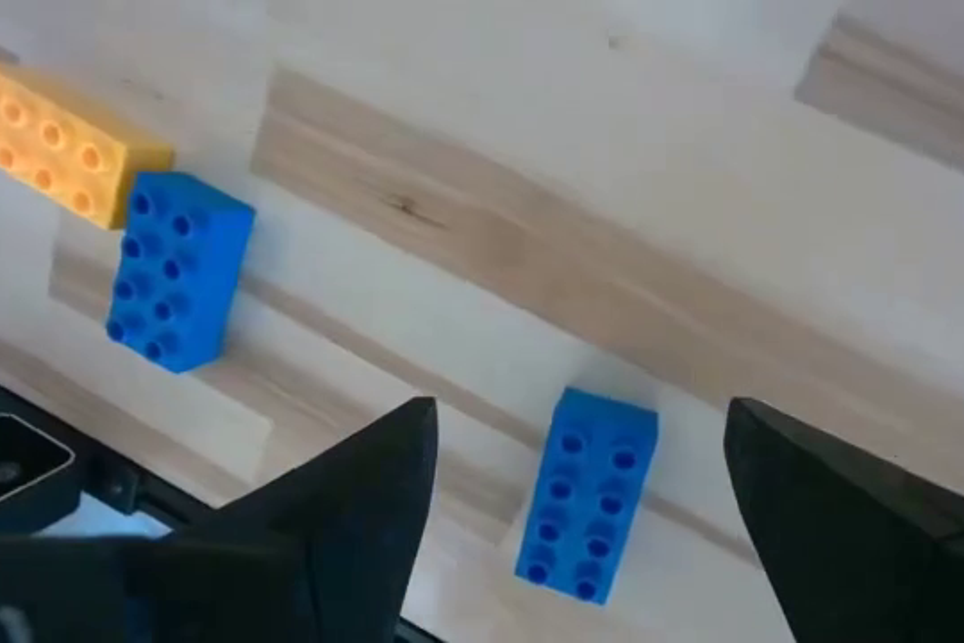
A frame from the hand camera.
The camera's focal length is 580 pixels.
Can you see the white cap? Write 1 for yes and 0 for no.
0

